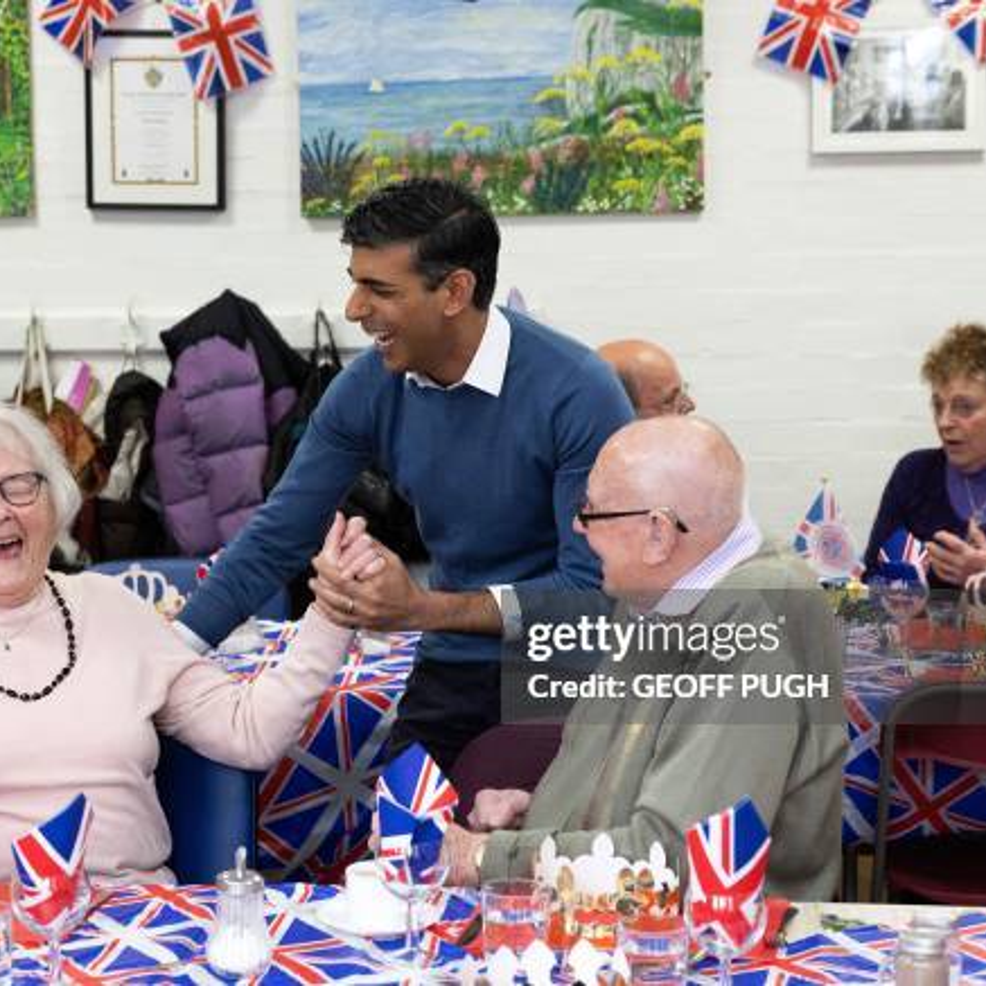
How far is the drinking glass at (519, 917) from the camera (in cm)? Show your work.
Endpoints: (516, 879), (516, 953)
Actual size ≈ 8.1 cm
Size in the image = 953 − 879 = 74 px
Focal length ≈ 1900 px
Distance from the camera = focal length × actual size ÷ size in the image = 1900 × 8.1 ÷ 74 = 208.0 cm
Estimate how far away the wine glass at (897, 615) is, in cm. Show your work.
Endpoints: (893, 562), (906, 658)
Actual size ≈ 22.2 cm
Size in the image = √((906 − 893)² + (658 − 562)²) = 97 px
Distance from the camera = focal length × actual size ÷ size in the image = 1900 × 22.2 ÷ 97 = 434.8 cm
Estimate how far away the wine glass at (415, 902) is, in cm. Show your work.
Endpoints: (394, 837), (425, 985)
Actual size ≈ 17.6 cm
Size in the image = √((425 − 394)² + (985 − 837)²) = 151 px
Distance from the camera = focal length × actual size ÷ size in the image = 1900 × 17.6 ÷ 151 = 221.5 cm
